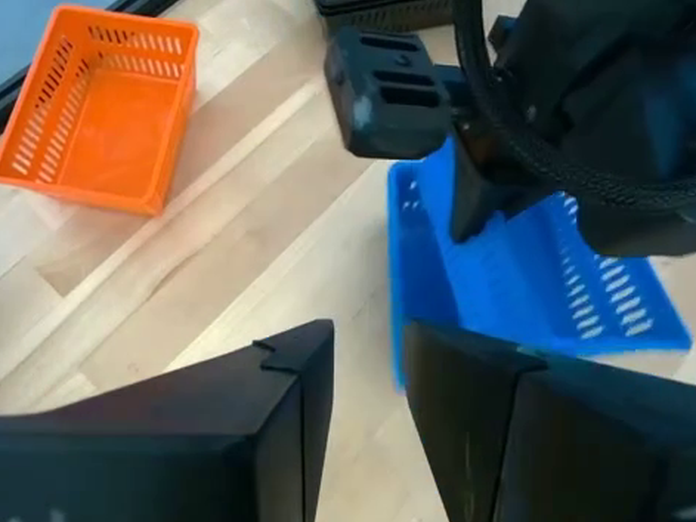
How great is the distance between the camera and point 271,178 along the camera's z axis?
0.396 metres

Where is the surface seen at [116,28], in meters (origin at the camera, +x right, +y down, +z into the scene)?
(-0.184, -0.184, 0.368)

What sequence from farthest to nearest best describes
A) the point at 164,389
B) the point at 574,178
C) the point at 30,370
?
the point at 30,370 > the point at 574,178 > the point at 164,389

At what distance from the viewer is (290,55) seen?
17.16 inches

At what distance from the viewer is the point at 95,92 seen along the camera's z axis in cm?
39.6

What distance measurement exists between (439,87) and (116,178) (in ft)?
0.987

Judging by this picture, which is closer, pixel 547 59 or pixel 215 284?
pixel 547 59

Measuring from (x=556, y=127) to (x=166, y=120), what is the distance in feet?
1.061

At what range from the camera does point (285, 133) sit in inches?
16.15

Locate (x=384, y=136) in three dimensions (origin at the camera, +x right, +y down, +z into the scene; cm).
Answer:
(1.2, -4.3, 16.7)

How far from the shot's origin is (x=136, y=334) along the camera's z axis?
0.344 m

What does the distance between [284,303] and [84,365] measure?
0.151 meters

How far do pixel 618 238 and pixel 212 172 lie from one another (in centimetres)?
30.7

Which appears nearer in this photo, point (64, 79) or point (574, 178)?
point (574, 178)

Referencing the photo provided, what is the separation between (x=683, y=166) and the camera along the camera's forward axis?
0.150 metres

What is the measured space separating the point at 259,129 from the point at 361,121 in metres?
0.267

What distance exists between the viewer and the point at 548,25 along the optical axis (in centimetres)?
17.2

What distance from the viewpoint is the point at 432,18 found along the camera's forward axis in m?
0.440

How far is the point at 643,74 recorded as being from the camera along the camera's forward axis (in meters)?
0.156

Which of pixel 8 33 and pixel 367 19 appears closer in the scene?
pixel 367 19

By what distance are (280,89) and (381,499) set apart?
1.120 feet

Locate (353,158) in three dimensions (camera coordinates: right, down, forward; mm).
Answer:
(4, -87, 410)

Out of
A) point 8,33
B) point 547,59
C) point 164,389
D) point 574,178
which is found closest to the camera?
point 164,389
